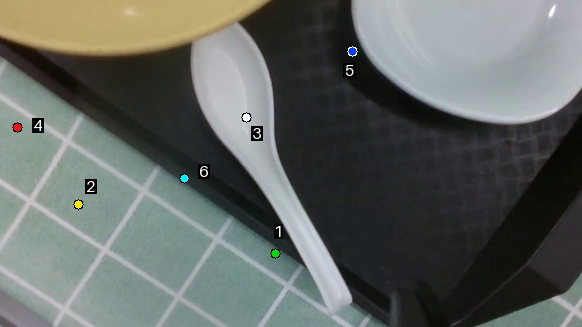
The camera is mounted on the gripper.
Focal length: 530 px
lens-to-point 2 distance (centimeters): 29.4
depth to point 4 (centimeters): 29.4
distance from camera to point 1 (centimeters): 29.2
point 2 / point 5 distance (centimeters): 17.1
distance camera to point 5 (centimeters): 28.7
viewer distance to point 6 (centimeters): 28.2
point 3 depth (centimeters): 27.3
